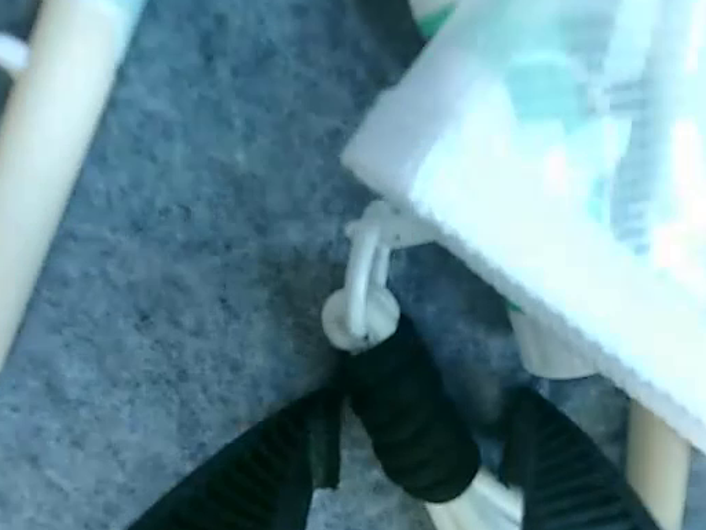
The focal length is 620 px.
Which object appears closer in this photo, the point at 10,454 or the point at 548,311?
the point at 548,311

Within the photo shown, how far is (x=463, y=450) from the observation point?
0.109m

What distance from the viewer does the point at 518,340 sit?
104 mm

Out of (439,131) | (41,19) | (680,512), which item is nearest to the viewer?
(439,131)

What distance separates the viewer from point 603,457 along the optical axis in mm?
98

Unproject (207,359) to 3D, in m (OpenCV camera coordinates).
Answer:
(-0.027, 0.017, 0.114)

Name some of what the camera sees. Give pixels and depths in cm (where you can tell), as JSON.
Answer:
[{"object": "white ring", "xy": [372, 300]}, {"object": "cream pen", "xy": [25, 205], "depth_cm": 9.9}]

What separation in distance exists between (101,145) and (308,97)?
3.5 centimetres

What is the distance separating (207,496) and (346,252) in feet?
0.148

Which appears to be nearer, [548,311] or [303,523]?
[548,311]

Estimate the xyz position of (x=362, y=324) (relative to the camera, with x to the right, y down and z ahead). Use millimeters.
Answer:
(2, 10, 105)

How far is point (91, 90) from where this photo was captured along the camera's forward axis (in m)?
0.096

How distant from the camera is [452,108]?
0.064 m

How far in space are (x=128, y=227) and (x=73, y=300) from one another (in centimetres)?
1.7

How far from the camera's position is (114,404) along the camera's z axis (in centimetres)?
11.7

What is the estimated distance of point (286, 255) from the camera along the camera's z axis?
0.109 m

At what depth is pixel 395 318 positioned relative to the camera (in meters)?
0.108

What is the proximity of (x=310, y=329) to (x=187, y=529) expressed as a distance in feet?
0.129
